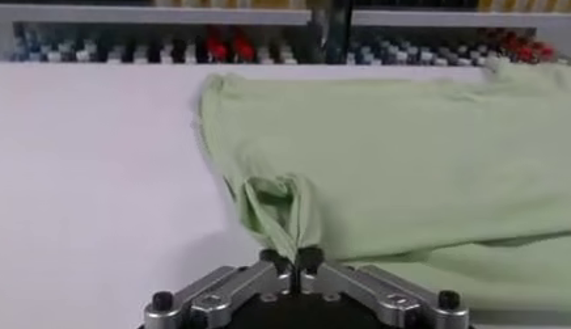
Question: How far back from the spot at (x=235, y=154) is the spot at (x=239, y=75) along the optical axis?
Answer: Roughly 12.7 centimeters farther from the camera.

Question: How far back from the spot at (x=56, y=207) is the spot at (x=101, y=25) along the optical axis?
Answer: Roughly 105.4 centimeters farther from the camera.

Question: How far back from the spot at (x=33, y=173) is the spot at (x=267, y=55) along the optical axis?
Answer: Roughly 100.8 centimeters farther from the camera.

Question: Depth reading at the spot at (x=231, y=168)?
Answer: The spot at (x=231, y=168) sits about 31.7 centimeters away.

